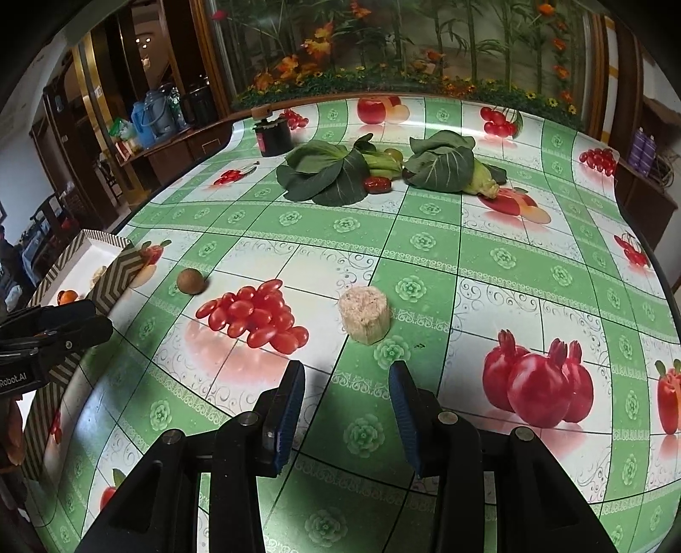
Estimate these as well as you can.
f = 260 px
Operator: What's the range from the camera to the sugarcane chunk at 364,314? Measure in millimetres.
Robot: 139 mm.
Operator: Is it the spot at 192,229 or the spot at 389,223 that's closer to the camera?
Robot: The spot at 389,223.
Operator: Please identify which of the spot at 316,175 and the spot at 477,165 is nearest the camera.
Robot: The spot at 477,165.
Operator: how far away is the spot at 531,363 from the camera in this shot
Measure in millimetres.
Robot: 127 mm.
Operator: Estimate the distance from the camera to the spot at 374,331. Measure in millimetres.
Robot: 143 mm.
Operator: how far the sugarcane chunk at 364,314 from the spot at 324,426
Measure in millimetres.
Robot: 62 mm.
